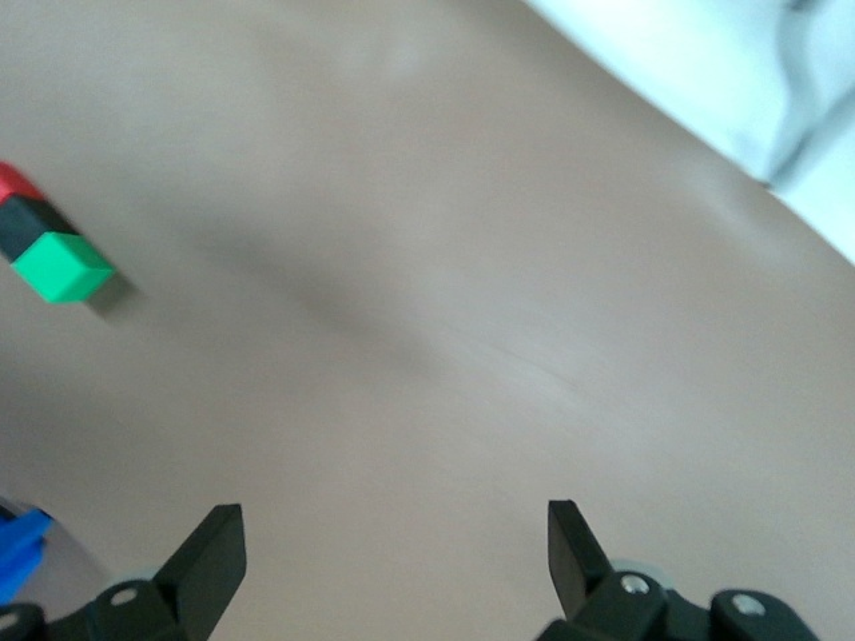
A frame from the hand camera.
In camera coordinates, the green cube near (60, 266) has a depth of 35.1 centimetres.
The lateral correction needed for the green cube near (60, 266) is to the left.
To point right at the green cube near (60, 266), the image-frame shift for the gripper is up.
